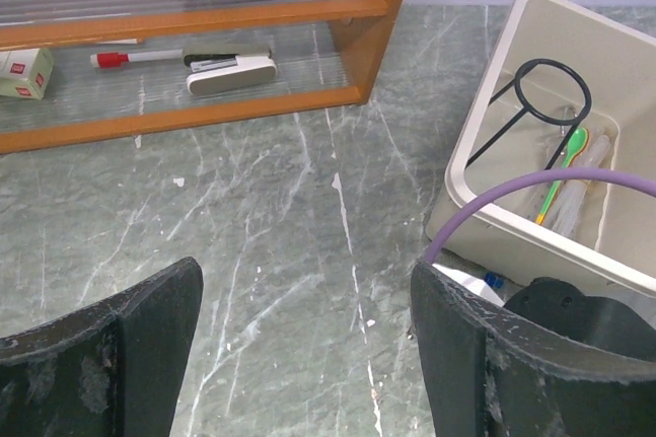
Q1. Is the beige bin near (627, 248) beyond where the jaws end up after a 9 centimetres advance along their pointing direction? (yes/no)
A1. Yes.

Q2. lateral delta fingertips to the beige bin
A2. 30.3 centimetres to the right.

